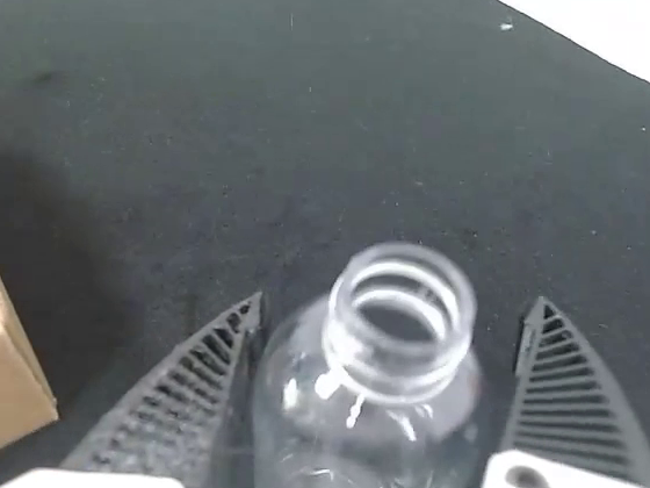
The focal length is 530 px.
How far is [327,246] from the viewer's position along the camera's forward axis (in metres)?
0.223

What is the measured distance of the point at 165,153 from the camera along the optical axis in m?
0.252

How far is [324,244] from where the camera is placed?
0.224m

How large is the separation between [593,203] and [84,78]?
0.883 feet

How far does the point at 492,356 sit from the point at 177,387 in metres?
0.127

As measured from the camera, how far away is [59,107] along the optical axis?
0.268m

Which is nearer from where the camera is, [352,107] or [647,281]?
[647,281]

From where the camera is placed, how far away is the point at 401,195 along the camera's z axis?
0.806 ft

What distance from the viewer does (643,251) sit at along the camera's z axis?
23.4 centimetres

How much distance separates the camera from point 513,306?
210 mm

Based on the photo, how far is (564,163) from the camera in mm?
269

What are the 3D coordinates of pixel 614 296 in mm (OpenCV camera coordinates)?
(118, 21, 216)

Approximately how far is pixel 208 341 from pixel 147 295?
0.281 ft

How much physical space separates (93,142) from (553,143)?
0.763 ft

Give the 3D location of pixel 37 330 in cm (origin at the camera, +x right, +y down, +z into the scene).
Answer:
(-10.1, 3.1, 18.7)

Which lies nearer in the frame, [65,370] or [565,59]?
[65,370]

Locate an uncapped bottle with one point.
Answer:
(366, 430)

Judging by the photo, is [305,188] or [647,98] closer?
[305,188]
